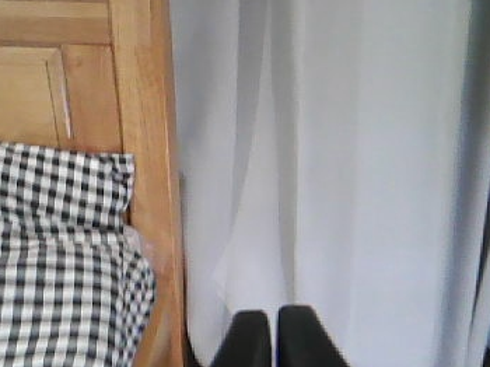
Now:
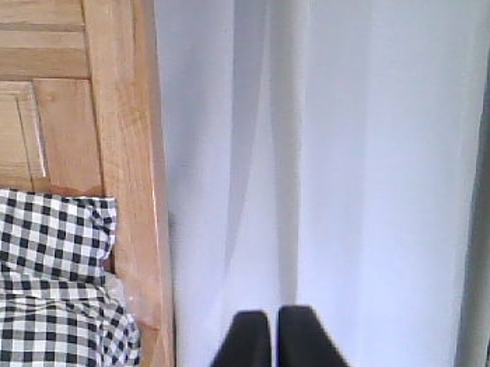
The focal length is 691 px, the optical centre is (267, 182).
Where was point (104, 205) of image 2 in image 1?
[123, 161]
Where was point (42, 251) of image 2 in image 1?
[68, 201]
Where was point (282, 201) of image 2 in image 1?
[282, 161]
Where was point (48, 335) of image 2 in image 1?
[76, 269]
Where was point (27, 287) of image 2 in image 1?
[55, 231]
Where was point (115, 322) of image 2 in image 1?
[133, 265]
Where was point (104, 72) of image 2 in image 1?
[124, 38]
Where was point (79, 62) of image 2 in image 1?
[102, 30]
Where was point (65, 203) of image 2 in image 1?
[88, 159]
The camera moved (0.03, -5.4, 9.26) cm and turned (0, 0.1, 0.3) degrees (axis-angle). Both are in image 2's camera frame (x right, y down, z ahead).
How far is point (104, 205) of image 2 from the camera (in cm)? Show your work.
Match in image 1: (123, 161)
Lens distortion: small
Corrected for the turn = (123, 161) rotated by (0, -0.1, -0.3) degrees = (122, 162)
Shift in y = 162 - 205 = -43 px
Pixels from centre = 162 - 182 = -20 px
Depth = (focal length × move down - pixels from centre × move ahead) / shift = (691 × (-5.4) - (-20) × 9.26) / (-43) = (-3731.4 - (-185.2)) / (-43) = -3546.2 / (-43) = 82.5 cm
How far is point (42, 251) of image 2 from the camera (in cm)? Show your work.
Match in image 1: (68, 201)
Lens distortion: small
Corrected for the turn = (68, 201) rotated by (0, -0.1, -0.3) degrees = (67, 202)
Shift in y = 202 - 251 = -49 px
Pixels from centre = 202 - 182 = 20 px
Depth = (focal length × move down - pixels from centre × move ahead) / shift = (691 × (-5.4) - 20 × 9.26) / (-49) = (-3731.4 - 185.2) / (-49) = -3916.6 / (-49) = 79.9 cm
